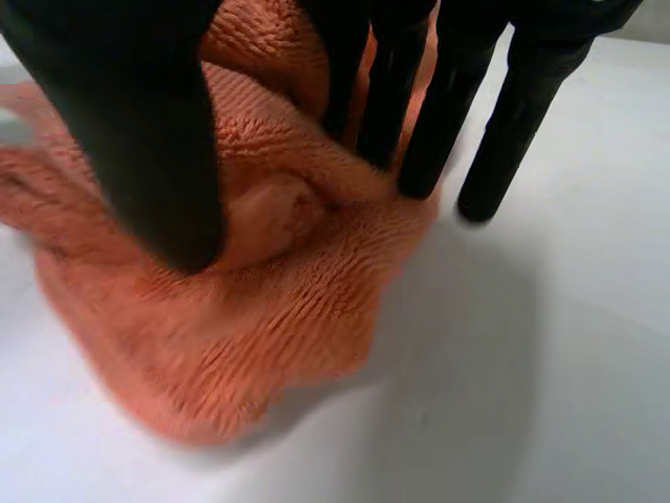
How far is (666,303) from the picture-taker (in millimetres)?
159

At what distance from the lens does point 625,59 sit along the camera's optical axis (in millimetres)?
431

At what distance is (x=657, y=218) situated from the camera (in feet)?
0.64

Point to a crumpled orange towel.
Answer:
[241, 314]

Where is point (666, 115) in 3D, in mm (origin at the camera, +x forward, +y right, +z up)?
(296, 242, 96)

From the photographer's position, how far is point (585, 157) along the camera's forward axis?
24.2 centimetres

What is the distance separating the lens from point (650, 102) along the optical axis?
317 millimetres

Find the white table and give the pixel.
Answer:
(523, 399)

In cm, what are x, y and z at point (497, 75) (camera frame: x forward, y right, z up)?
(35.8, 14.6, 15.0)

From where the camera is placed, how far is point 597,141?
0.846 ft

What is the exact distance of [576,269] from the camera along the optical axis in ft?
0.58

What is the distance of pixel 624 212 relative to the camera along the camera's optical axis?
0.20 meters

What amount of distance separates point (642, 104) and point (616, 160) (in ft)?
0.39
